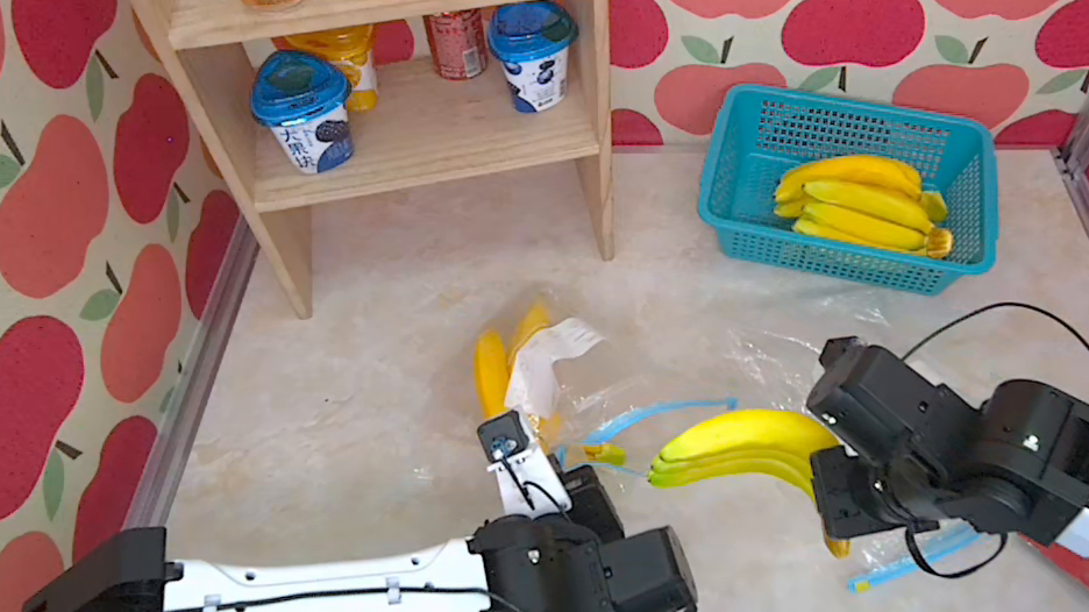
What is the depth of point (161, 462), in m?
0.987
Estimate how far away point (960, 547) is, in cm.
84.6
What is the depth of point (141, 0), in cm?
69.6
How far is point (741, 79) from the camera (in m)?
1.179
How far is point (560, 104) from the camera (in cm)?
98.1
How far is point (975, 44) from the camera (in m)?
1.139
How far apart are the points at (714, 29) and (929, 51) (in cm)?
29.3
